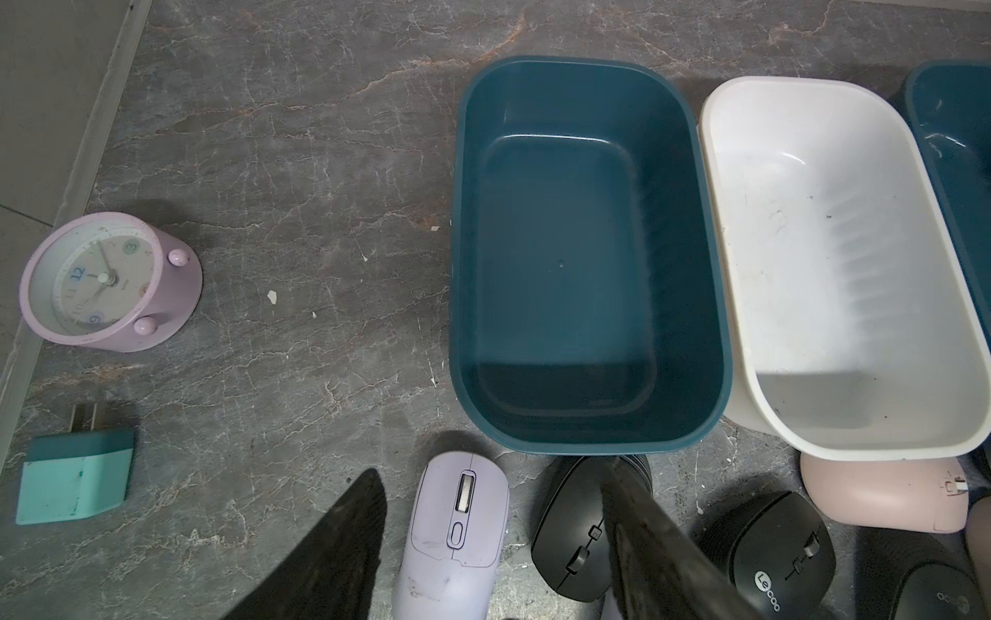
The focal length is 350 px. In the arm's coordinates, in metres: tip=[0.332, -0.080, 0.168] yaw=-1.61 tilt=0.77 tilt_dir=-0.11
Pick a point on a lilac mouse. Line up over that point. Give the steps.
Lilac mouse: pixel (445, 582)
Where the gripper would land: (480, 444)
Offset right in the picture ≈ -0.019 m
Offset up in the picture ≈ -0.065 m
Picture right, in the arm's axes = (cos(yaw), sin(yaw)) = (cos(-1.61), sin(-1.61)) = (-0.039, -0.999)
Picture up, in the arm's axes = (-sin(yaw), cos(yaw)) = (0.999, -0.039)
Move = offset right × picture right + offset up × picture up = -0.019 × (-0.039, -0.999) + (-0.065) × (0.999, -0.039) = (-0.064, 0.022) m
Goal = tip + move = (0.332, -0.080) + (-0.064, 0.022) = (0.268, -0.058) m
Length of the move = √((-0.064)² + 0.022²) = 0.068 m
Lined up before moving (within 0.02 m)? 0.068 ≥ 0.02, so no
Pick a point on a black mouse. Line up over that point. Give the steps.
Black mouse: pixel (569, 549)
Where the gripper would land: (480, 444)
Offset right in the picture ≈ 0.054 m
Offset up in the picture ≈ -0.056 m
Picture right, in the arm's axes = (cos(yaw), sin(yaw)) = (cos(-1.61), sin(-1.61)) = (-0.039, -0.999)
Picture up, in the arm's axes = (-sin(yaw), cos(yaw)) = (0.999, -0.039)
Move = offset right × picture right + offset up × picture up = 0.054 × (-0.039, -0.999) + (-0.056) × (0.999, -0.039) = (-0.058, -0.052) m
Goal = tip + move = (0.332, -0.080) + (-0.058, -0.052) = (0.274, -0.132) m
Length of the move = √((-0.058)² + (-0.052)²) = 0.078 m
Lined up before moving (within 0.02 m)? 0.078 ≥ 0.02, so no
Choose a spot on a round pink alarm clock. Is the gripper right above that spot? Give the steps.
Round pink alarm clock: pixel (111, 280)
Where the gripper would land: (480, 444)
Offset right in the picture ≈ -0.245 m
Offset up in the picture ≈ 0.098 m
Picture right, in the arm's axes = (cos(yaw), sin(yaw)) = (cos(-1.61), sin(-1.61)) = (-0.039, -0.999)
Picture up, in the arm's axes = (-sin(yaw), cos(yaw)) = (0.999, -0.039)
Move = offset right × picture right + offset up × picture up = -0.245 × (-0.039, -0.999) + 0.098 × (0.999, -0.039) = (0.107, 0.241) m
Goal = tip + move = (0.332, -0.080) + (0.107, 0.241) = (0.439, 0.161) m
Length of the move = √(0.107² + 0.241²) = 0.264 m
Lined up (within 0.02 m)? 0.264 ≥ 0.02, so no
